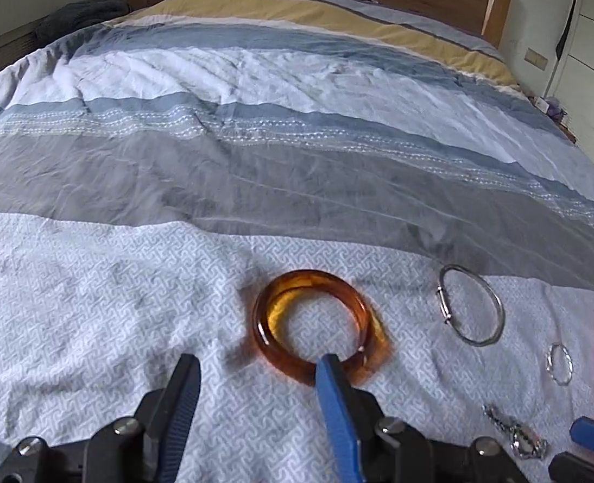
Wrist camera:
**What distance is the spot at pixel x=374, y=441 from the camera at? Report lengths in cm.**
7.1 centimeters

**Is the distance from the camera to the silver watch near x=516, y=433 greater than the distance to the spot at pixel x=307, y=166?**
no

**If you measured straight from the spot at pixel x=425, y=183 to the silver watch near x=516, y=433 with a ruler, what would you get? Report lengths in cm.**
25.4 centimeters

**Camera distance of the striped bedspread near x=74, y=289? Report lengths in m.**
0.181 meters

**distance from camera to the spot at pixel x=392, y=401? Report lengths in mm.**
167 millimeters

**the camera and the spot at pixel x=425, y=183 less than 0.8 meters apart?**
yes

